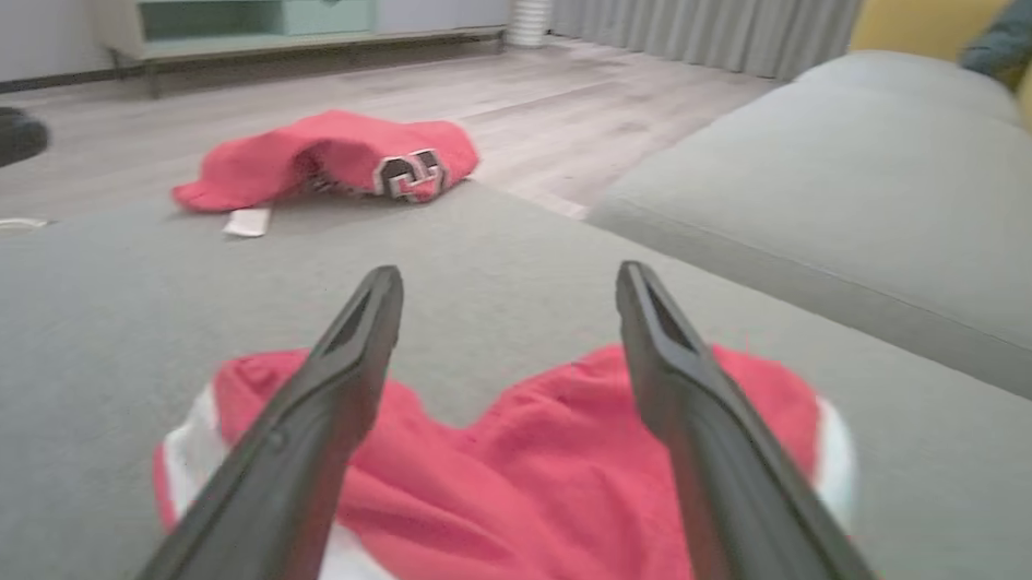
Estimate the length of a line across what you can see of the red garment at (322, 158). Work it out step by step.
Physical size ~ 26.0 cm
Opposite edges: (202, 164), (476, 151)
Size in the image = sqrt((476 - 202)**2 + (164 - 151)**2) = 274 px
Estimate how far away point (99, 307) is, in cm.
30.7
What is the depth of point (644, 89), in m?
2.788
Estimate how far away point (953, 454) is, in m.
0.251
